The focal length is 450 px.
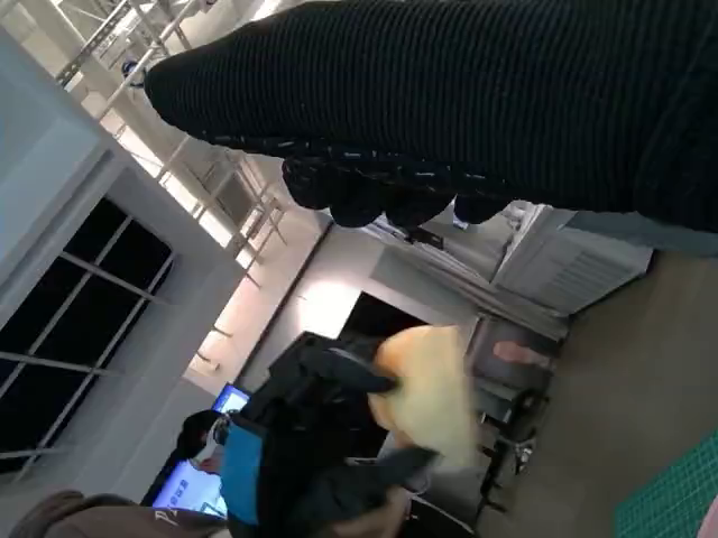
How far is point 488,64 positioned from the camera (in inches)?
2.69

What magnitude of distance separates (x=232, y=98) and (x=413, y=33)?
3.3cm

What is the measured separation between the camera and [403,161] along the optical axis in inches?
3.04

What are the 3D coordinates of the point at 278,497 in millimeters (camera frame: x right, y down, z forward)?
(-38, 111, 217)

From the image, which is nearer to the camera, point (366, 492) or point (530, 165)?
point (530, 165)

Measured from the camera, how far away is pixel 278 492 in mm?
218

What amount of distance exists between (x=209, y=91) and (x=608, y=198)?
70 mm

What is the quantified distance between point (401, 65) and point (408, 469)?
0.188 meters

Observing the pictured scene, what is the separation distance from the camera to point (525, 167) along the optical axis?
71 millimetres

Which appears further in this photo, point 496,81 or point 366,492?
point 366,492

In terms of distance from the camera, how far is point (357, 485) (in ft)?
0.699

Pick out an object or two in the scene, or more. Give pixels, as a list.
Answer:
- roll [432, 387]
- person [100, 516]

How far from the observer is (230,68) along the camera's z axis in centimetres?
8.0

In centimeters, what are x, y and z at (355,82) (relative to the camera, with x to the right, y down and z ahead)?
(0.0, -3.0, 7.4)

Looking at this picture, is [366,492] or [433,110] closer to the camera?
[433,110]

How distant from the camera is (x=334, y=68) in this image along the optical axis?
0.075 metres

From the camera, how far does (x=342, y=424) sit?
24.8 cm

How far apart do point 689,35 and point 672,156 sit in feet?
0.049
